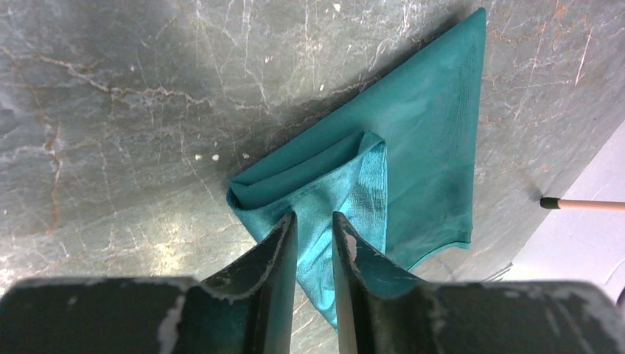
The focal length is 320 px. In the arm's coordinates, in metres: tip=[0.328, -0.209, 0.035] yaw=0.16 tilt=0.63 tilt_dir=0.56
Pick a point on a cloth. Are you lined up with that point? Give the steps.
Cloth: at (378, 164)
Where the gripper would land if lowered straight down: (304, 208)
Gap right in the image ~ 0.046 m
Gap up in the image ~ 0.009 m
Image right, in the arm's axes = (cos(yaw), sin(yaw)) = (cos(0.16), sin(0.16)) = (0.987, 0.159)
Image up, in the arm's axes = (-sin(yaw), cos(yaw)) = (-0.159, 0.987)
Move = gap right * image right + gap up * image up = 0.046 * (0.987, 0.159) + 0.009 * (-0.159, 0.987) = (0.044, 0.016) m
Target = tip + move = (0.328, -0.209) + (0.044, 0.016) = (0.372, -0.193) m
Length of the move = sqrt(0.044**2 + 0.016**2) = 0.047 m
Lined up (within 0.02 m)? 0.047 >= 0.02, so no
